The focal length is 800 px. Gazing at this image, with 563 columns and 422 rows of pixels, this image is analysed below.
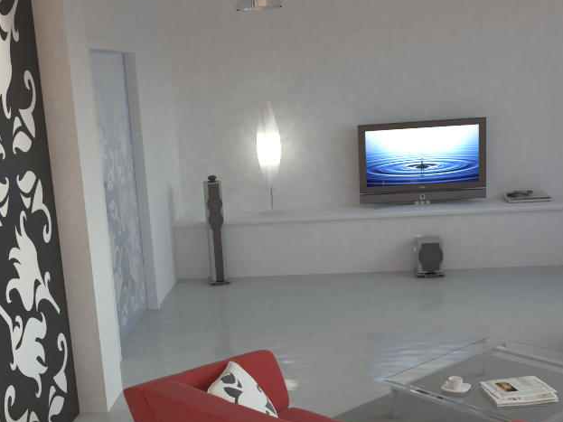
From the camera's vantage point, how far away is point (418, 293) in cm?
792

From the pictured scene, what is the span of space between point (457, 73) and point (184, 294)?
382cm

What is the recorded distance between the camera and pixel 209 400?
3616 millimetres

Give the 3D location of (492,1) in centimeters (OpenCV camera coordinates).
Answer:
(223, -222, 890)

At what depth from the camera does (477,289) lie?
7935 millimetres

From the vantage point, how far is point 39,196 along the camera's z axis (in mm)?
4849

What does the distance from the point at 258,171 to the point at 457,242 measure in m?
2.37

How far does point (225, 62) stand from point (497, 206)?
133 inches

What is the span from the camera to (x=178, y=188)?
30.4ft

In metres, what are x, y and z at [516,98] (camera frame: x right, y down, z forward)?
(2.54, -1.22, 9.05)

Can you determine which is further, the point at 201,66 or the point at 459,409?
the point at 201,66

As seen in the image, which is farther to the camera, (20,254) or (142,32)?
(142,32)

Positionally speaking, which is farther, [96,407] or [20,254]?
[96,407]

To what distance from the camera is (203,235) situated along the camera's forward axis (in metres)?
8.90

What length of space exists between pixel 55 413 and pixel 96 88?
110 inches

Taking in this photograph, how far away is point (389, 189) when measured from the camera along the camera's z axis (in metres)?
9.05

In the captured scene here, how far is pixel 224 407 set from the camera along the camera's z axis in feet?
11.6

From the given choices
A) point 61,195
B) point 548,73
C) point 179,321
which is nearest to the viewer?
point 61,195

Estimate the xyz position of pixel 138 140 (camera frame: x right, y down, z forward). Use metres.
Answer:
(-1.35, -0.67, 7.57)

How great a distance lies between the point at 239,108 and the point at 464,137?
2501 mm

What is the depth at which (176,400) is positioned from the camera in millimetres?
3625

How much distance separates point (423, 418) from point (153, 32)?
200 inches

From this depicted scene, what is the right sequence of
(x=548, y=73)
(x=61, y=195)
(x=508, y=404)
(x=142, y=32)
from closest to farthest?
1. (x=508, y=404)
2. (x=61, y=195)
3. (x=142, y=32)
4. (x=548, y=73)
